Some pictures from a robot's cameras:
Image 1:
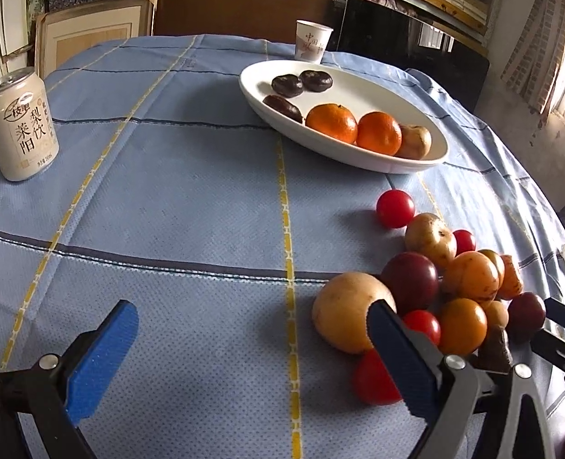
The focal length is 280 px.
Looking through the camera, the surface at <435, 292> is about 15.1 cm away.
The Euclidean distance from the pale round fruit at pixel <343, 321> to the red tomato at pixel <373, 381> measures 3.4 cm.
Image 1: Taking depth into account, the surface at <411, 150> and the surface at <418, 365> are 23.4 cm apart.
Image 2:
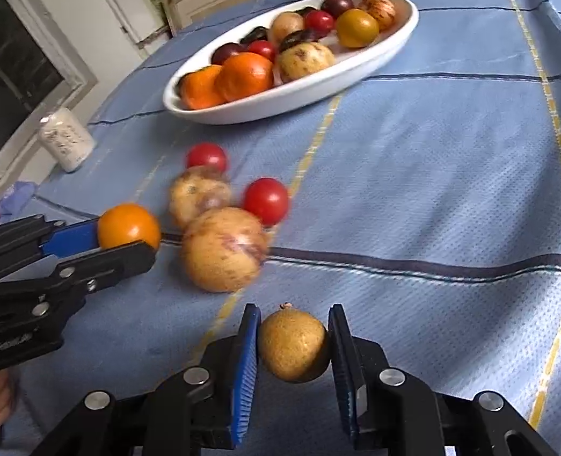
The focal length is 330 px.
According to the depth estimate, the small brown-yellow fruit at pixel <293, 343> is 10.2 cm from the camera.
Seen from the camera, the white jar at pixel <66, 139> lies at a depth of 38.4 cm.
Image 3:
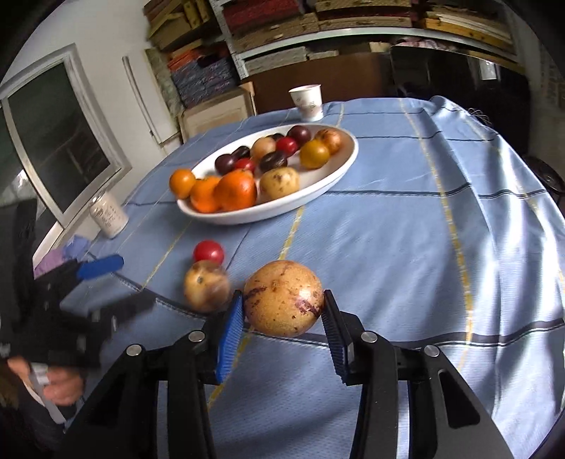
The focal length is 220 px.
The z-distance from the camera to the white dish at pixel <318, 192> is 20.7 cm.
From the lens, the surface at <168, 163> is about 55.2 cm away.
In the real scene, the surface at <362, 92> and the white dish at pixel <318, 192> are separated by 117.9 cm, point to point.
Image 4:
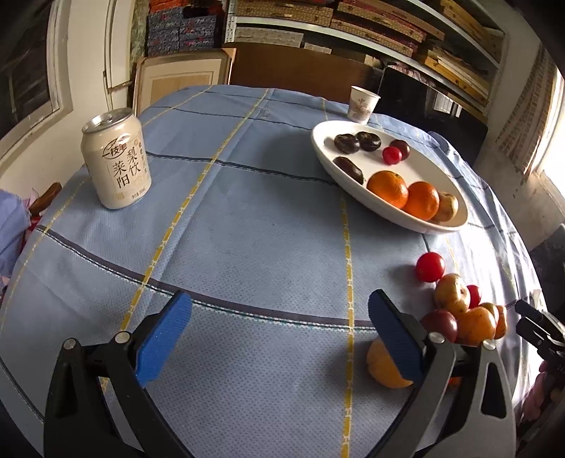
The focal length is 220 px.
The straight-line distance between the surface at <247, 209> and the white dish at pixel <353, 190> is 10.6 cm.
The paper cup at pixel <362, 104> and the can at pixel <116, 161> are 49.5 cm apart.
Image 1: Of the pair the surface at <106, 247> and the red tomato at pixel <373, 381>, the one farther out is the surface at <106, 247>.
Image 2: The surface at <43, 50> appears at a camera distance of 104.1 cm.
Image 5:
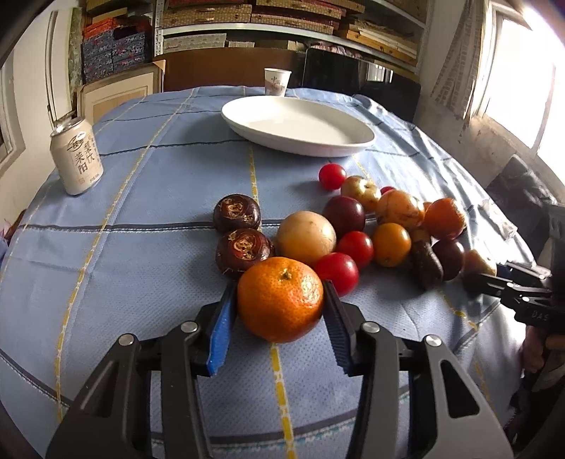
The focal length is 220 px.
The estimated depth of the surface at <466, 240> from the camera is 21.2 cm.
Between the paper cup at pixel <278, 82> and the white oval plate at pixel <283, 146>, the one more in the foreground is the white oval plate.
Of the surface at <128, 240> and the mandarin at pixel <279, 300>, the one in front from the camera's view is the mandarin at pixel <279, 300>.
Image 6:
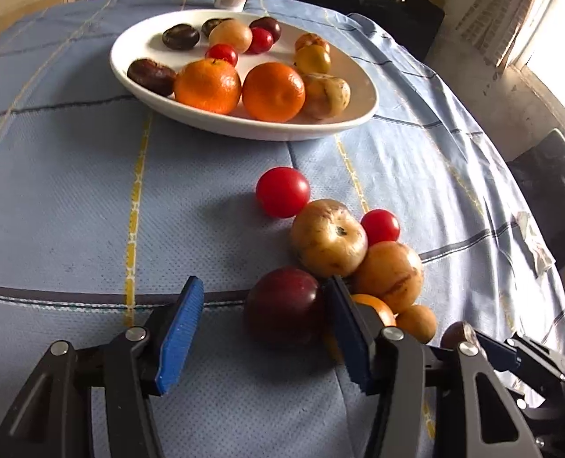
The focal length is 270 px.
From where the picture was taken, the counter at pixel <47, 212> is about 11.9 cm away.
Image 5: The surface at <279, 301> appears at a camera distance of 9.7 cm.
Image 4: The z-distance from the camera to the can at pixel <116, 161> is 14.2 cm.
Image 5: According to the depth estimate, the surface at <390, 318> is 13.5 cm from the camera.
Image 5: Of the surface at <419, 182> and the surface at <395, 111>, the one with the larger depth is the surface at <395, 111>.
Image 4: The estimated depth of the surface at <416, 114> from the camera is 100.9 cm.
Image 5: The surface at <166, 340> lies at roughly 6.5 cm from the camera.
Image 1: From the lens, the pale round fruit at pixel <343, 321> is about 13.0 cm away.
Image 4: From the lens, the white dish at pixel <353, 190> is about 20.6 cm away.
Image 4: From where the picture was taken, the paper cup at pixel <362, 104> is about 41.7 cm away.
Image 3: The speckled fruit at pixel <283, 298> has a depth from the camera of 10.1 cm.
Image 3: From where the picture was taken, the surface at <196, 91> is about 129.7 cm away.
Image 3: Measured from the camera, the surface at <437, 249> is 15.2 cm away.
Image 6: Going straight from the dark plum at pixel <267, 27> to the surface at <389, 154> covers 20.1 cm.
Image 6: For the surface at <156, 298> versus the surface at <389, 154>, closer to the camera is the surface at <156, 298>.
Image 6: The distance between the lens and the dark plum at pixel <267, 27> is 25.0 cm.
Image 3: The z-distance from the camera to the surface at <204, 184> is 24.2 cm.
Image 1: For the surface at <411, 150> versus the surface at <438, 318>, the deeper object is the surface at <411, 150>.
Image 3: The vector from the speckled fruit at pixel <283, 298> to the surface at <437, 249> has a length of 14.2 cm.
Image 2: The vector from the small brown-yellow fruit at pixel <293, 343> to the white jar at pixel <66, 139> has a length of 44.6 cm.
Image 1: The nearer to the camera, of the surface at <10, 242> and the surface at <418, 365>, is the surface at <418, 365>.
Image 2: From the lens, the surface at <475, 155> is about 15.8 cm away.
